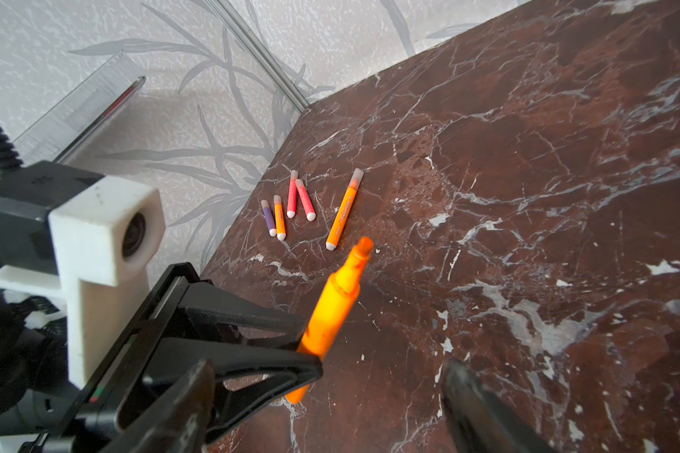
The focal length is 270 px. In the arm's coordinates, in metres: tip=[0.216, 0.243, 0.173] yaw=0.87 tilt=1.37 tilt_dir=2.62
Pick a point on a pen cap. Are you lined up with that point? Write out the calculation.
Pen cap: at (357, 177)
Going straight down, the gripper lands at: (476, 445)
Gap right in the picture ≈ -0.045 m
Gap up in the picture ≈ 0.319 m
Picture right, in the arm's axes = (cos(yaw), sin(yaw)) = (cos(0.87), sin(0.87)) = (0.645, 0.764)
Picture up, in the arm's axes = (-sin(yaw), cos(yaw)) = (-0.764, 0.645)
Move = gap right × picture right + gap up × picture up = -0.045 × (0.645, 0.764) + 0.319 × (-0.764, 0.645) = (-0.273, 0.171) m
Goal = tip + move = (0.216, 0.243) + (-0.273, 0.171) = (-0.057, 0.414) m
Length of the move = √((-0.273)² + 0.171²) = 0.322 m
Lined up (within 0.02 m)? 0.322 ≥ 0.02, so no
